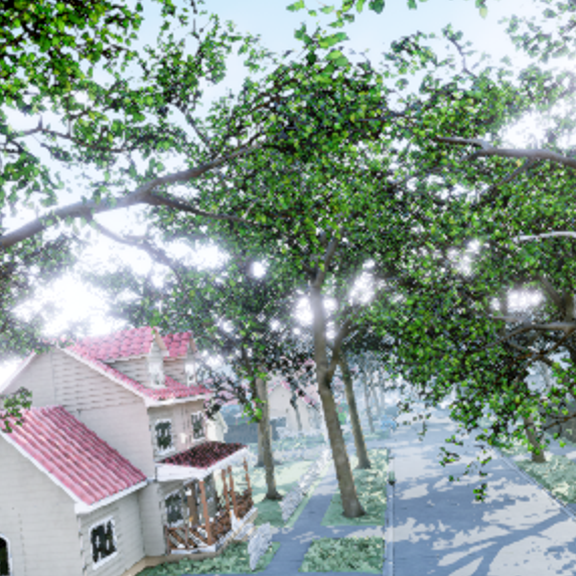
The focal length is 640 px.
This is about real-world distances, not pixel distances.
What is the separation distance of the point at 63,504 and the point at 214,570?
6.31 meters

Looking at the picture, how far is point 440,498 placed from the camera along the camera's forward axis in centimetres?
3298

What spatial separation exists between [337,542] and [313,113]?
19148 millimetres

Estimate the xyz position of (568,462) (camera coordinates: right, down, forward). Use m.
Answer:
(14.84, 9.61, 38.53)

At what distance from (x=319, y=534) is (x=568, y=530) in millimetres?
9057

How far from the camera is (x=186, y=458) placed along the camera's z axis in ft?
87.2

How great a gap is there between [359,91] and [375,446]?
50696 millimetres

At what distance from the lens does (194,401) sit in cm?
3150

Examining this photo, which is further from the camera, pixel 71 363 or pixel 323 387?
pixel 323 387

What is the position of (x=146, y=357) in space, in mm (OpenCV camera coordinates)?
(-6008, 2893, 26005)

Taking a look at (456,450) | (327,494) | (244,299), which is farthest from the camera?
(456,450)

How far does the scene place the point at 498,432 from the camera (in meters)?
17.1

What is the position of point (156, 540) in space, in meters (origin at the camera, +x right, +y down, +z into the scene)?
(-5.28, 9.93, 24.50)

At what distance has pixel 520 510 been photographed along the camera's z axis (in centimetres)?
2883

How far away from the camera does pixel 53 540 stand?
1996 centimetres

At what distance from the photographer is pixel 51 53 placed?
1228 centimetres

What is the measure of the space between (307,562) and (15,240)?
57.4 ft

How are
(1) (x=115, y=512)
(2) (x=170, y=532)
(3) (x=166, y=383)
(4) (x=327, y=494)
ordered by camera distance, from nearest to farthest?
1. (1) (x=115, y=512)
2. (2) (x=170, y=532)
3. (3) (x=166, y=383)
4. (4) (x=327, y=494)

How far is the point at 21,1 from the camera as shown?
11170 millimetres

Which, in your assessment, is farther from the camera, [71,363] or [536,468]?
[536,468]

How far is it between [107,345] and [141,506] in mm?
6796

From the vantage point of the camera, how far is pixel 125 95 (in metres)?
8.63
